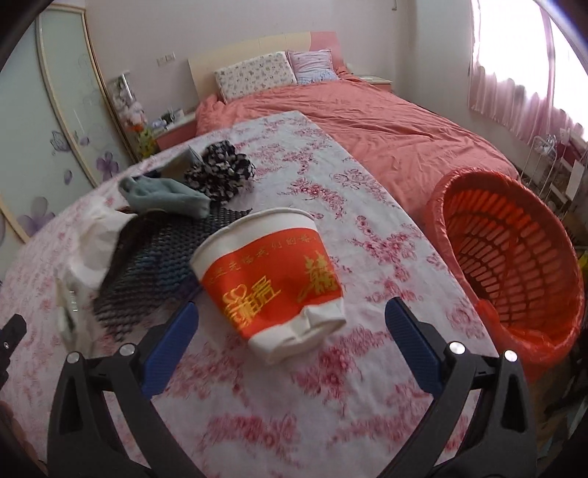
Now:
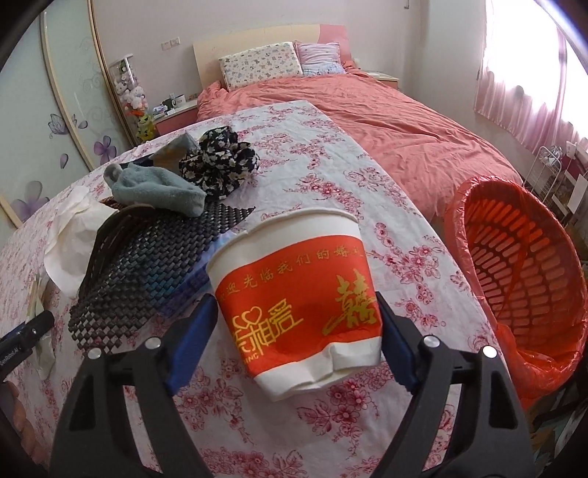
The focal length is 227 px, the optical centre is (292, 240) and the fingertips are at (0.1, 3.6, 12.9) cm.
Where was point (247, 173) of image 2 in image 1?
[245, 180]
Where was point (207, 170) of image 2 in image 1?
[210, 179]
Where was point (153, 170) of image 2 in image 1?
[163, 181]
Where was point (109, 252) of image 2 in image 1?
[126, 250]
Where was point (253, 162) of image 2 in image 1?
[249, 170]
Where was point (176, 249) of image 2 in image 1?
[186, 245]
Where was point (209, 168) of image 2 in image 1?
[211, 178]
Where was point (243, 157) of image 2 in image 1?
[240, 167]
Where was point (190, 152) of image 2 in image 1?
[194, 164]
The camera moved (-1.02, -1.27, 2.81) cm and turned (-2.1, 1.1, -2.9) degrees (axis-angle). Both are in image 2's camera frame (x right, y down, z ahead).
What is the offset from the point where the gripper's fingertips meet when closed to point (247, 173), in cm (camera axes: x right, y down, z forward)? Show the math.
Match in image 1: (245, 180)
Lens distortion: small
Without the rotation = (245, 180) rotated by (2.1, -1.1, 2.9) degrees = (243, 168)
Shift in y = 168 - 173 = -5 px, too small to triangulate
Depth by eye ≈ 19.2 cm
Right of the camera ≈ -4.0 cm
Down from the camera ≈ -5.9 cm
From the fingertips = (right, down, depth) - fingertips = (-4.0, -5.9, 19.2) - (0.1, 3.6, 12.9) = (-4.1, -9.5, 6.3) cm
Between the fingers? no
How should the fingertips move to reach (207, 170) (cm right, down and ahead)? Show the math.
Match in image 1: (210, 179)
Lens distortion: small
Without the rotation = (210, 179) rotated by (2.1, -1.1, 2.9) degrees = (208, 165)
Shift in y = 165 - 170 = -5 px, too small to triangulate
Depth by eye ≈ 19.1 cm
Right of the camera ≈ -7.8 cm
Down from the camera ≈ -6.4 cm
From the fingertips = (right, down, depth) - fingertips = (-7.8, -6.4, 19.1) - (0.1, 3.6, 12.9) = (-7.9, -10.0, 6.2) cm
Between the fingers? no
